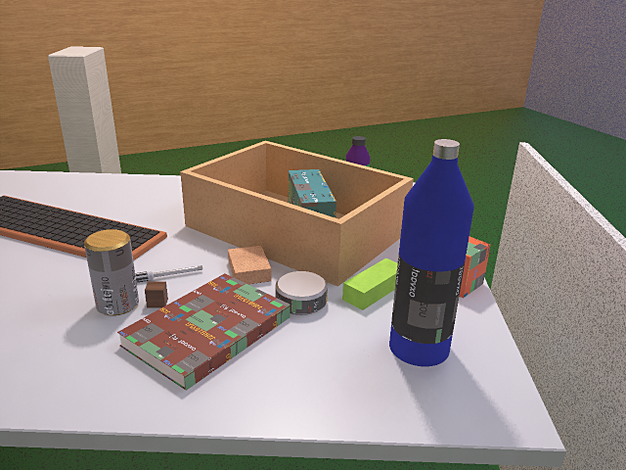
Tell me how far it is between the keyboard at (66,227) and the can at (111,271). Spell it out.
Thirteen inches
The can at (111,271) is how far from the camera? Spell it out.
Thirty-three inches
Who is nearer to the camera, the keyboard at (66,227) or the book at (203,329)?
The book
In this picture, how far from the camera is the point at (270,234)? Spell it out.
Forty inches
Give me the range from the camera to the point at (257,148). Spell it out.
Fifty inches
